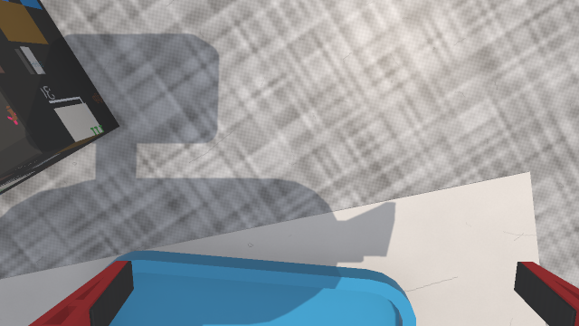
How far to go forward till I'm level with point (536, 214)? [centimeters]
8.9cm

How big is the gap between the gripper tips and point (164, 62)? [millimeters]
127mm

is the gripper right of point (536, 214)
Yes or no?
no

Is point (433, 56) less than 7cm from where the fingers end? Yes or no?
no

